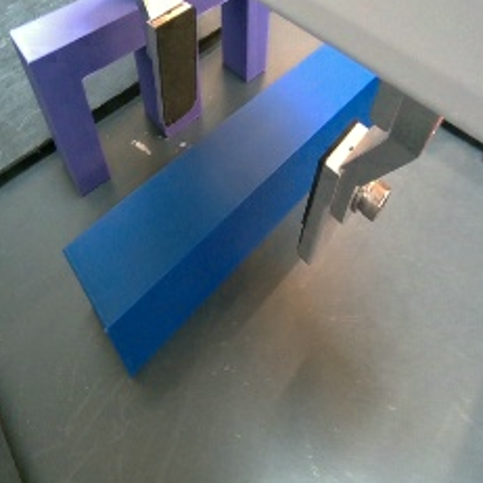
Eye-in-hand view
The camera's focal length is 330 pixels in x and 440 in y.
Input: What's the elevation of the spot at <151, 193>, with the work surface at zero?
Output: approximately 3.7 centimetres
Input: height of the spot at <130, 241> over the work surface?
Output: approximately 3.7 centimetres
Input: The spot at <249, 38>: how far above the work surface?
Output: approximately 2.6 centimetres
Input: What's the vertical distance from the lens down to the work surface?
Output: approximately 14.4 centimetres
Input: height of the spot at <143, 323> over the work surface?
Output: approximately 2.3 centimetres
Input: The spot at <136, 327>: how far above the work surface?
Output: approximately 2.4 centimetres
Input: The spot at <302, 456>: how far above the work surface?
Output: approximately 0.0 centimetres
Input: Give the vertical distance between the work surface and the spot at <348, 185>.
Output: approximately 6.2 centimetres
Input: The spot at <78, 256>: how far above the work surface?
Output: approximately 3.7 centimetres
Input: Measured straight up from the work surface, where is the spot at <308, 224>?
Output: approximately 3.7 centimetres
